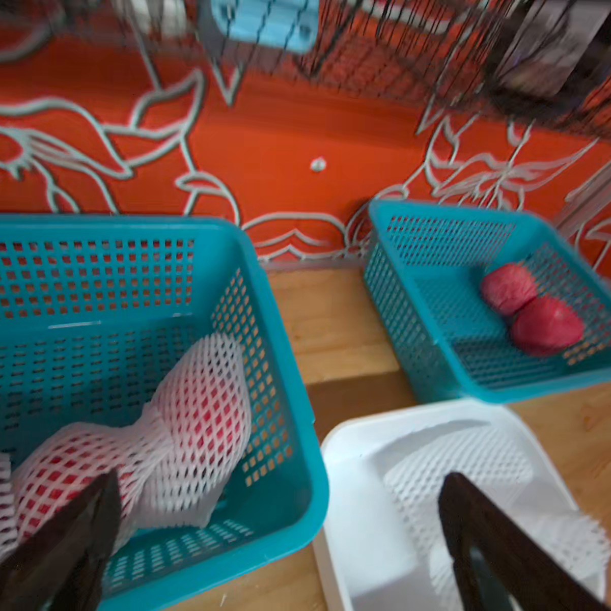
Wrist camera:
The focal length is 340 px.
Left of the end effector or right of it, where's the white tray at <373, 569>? right
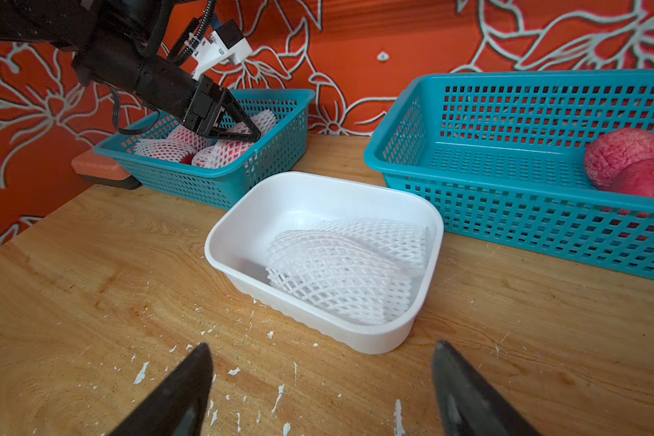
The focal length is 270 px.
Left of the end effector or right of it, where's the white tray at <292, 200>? left
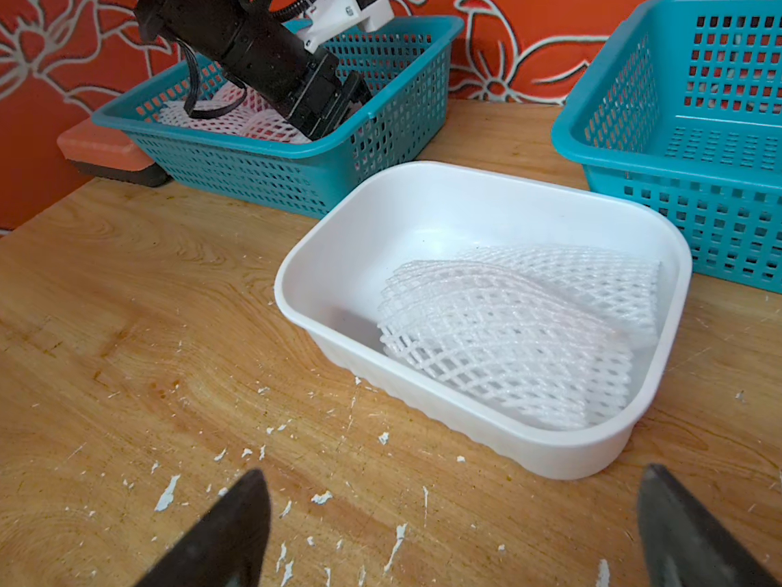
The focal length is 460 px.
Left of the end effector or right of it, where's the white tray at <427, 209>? left
